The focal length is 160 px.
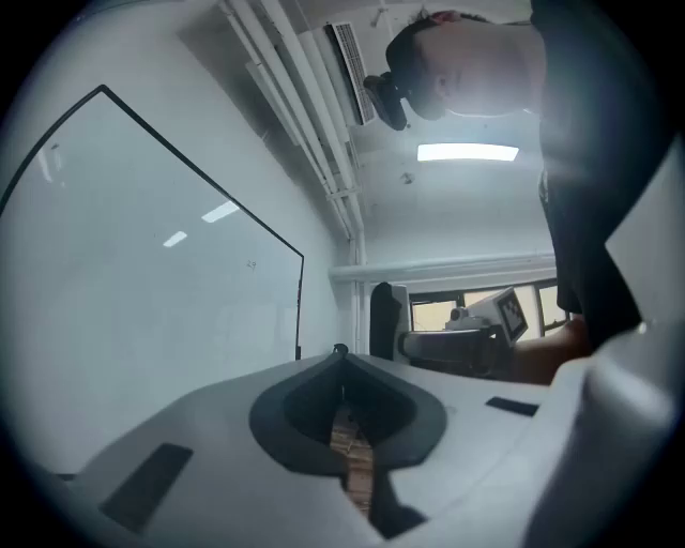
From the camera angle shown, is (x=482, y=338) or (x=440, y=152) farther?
(x=440, y=152)

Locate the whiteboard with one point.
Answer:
[161, 257]

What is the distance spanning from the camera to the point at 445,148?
3.993 ft

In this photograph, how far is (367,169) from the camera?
2135mm

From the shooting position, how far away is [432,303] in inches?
101.55

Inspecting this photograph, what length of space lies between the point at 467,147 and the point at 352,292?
7.820 feet

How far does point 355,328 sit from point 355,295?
0.491 metres

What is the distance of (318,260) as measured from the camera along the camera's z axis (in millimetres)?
2043

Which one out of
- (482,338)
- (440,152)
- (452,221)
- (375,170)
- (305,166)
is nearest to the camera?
(482,338)

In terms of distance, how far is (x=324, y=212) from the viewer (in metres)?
2.382

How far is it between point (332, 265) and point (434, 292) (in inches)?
71.40

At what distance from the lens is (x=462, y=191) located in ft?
7.366

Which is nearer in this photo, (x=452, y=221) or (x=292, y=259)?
(x=292, y=259)

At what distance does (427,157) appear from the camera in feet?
4.449

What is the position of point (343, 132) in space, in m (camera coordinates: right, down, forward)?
(-0.001, -1.270, 1.163)

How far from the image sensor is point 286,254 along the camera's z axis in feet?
2.870

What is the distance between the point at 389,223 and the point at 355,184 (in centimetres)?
117.3

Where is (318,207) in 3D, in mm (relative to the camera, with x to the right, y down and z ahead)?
(-346, -946, 2150)
